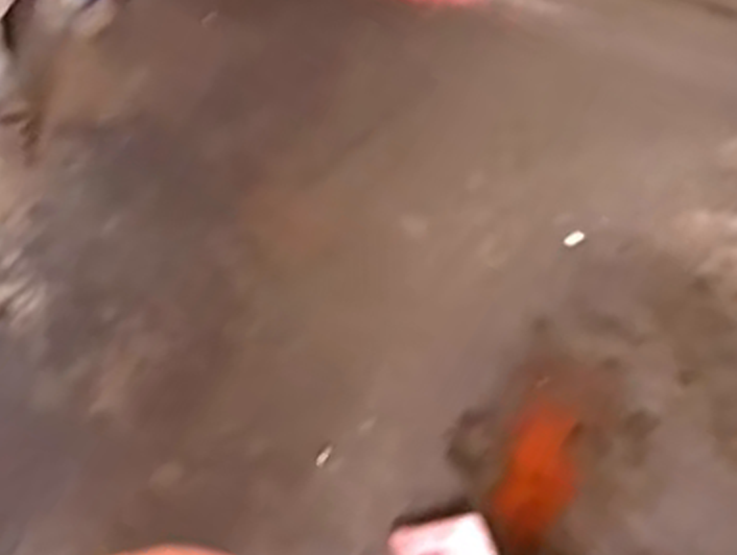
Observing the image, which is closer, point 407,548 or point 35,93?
point 407,548

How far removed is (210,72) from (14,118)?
1.416ft

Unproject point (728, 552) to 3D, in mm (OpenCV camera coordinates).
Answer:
(582, 445, 1793)

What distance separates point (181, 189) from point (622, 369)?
0.869 m

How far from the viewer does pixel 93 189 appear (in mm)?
2032

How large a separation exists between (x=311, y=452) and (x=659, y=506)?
585mm

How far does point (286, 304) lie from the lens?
1.947 meters

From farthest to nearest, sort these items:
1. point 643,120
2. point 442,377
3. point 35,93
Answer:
point 643,120
point 35,93
point 442,377

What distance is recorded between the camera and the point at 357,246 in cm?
206.7

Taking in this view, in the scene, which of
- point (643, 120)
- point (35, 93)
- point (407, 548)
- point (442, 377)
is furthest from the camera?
point (643, 120)

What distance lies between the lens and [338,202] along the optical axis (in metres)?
2.130

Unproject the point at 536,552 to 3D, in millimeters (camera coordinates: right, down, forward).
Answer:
(270, 442, 1772)

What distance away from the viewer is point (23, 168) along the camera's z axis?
6.589 ft

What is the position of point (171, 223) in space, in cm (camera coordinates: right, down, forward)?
(-36.3, -9.8, 203.9)

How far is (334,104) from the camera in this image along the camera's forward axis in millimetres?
2285

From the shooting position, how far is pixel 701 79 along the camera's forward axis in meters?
2.393

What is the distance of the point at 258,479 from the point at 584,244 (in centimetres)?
79.6

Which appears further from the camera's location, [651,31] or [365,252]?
[651,31]

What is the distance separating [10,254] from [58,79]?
1.327 feet

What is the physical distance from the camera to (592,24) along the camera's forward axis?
8.010 ft

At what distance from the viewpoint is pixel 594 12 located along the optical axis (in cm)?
246.1

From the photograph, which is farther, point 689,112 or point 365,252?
point 689,112

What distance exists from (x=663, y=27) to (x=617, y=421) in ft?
3.210
